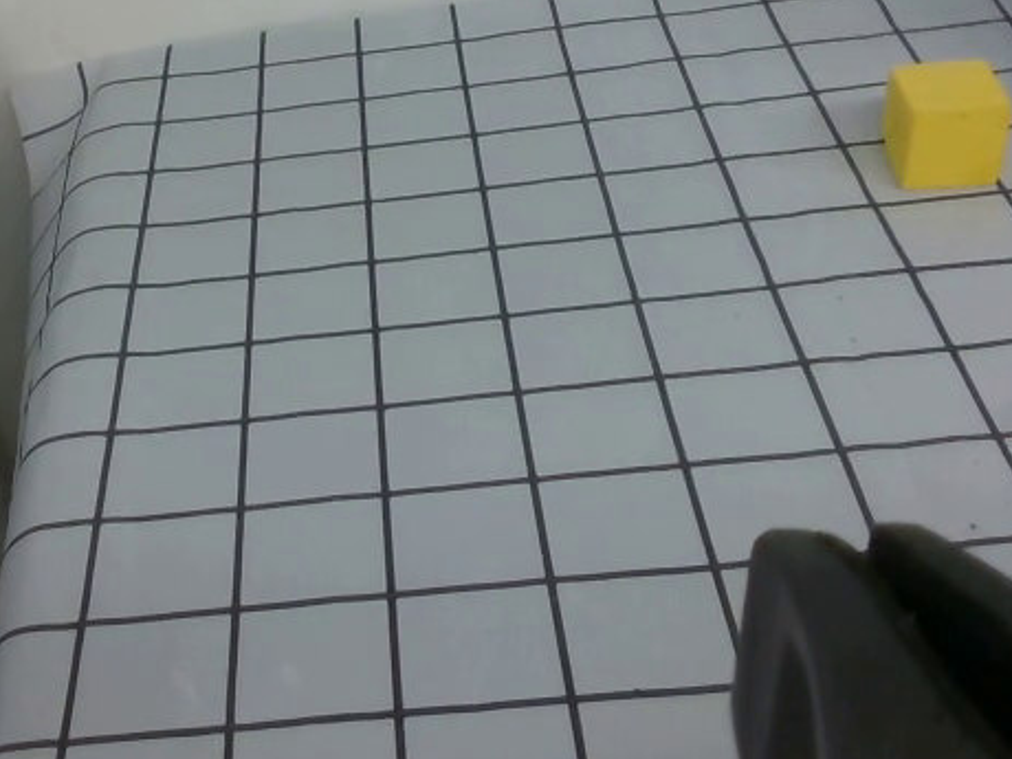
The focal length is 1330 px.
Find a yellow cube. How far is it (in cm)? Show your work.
Position in the image: (944, 108)
Opposite edges: (948, 62), (948, 185)
Size in the image = 185 - 62 = 123 px
Real size: about 4.9 cm
Depth = focal length * real size / size in the image = 1330 * 4.9 / 123 = 53.0 cm
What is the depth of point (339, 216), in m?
0.58
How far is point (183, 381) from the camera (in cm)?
51.1
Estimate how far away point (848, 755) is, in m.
0.08
